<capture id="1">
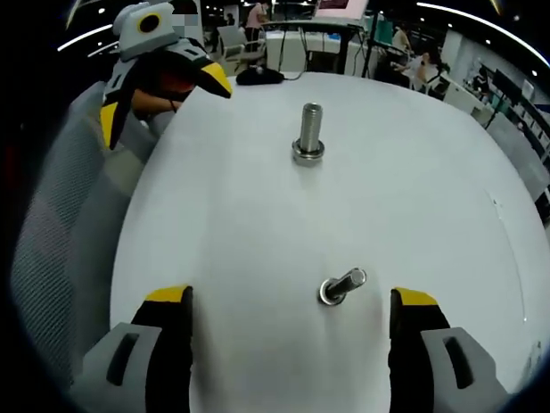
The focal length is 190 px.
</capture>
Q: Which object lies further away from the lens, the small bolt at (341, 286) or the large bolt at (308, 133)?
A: the large bolt
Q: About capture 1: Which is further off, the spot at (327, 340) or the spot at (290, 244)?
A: the spot at (290, 244)
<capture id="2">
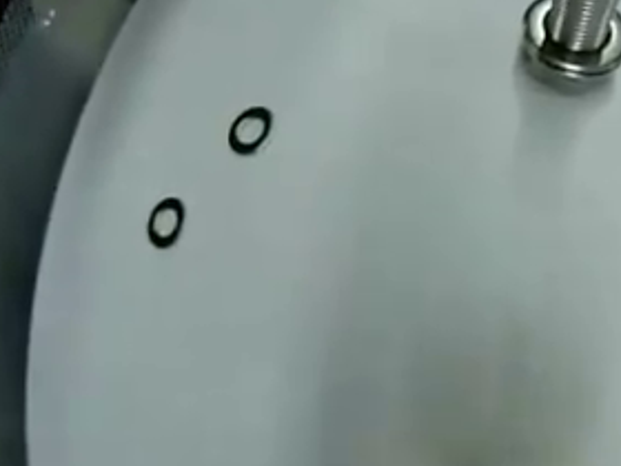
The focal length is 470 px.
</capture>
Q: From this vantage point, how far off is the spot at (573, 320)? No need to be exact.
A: 12 cm
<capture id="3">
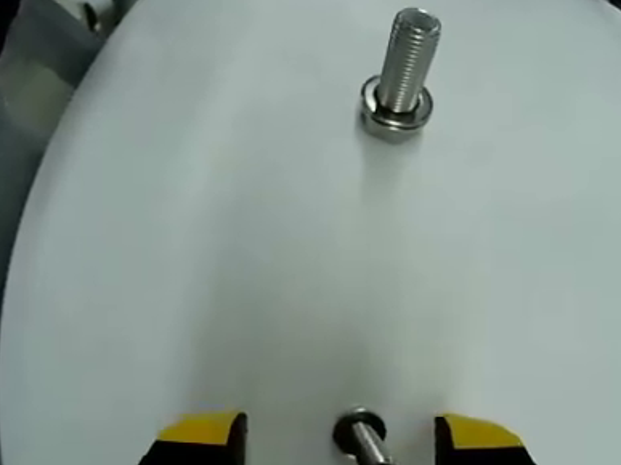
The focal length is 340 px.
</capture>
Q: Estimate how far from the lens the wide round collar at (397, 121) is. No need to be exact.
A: 15 cm
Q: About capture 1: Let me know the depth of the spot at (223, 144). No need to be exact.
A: 24 cm
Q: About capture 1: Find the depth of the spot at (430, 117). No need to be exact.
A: 32 cm
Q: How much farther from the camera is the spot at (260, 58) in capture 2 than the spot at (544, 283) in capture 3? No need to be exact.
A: 5 cm
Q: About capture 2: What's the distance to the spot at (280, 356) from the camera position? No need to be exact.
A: 15 cm
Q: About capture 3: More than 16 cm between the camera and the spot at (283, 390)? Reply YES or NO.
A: NO
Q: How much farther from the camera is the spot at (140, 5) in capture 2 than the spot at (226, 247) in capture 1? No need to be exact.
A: 8 cm
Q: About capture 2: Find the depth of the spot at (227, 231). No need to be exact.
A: 17 cm
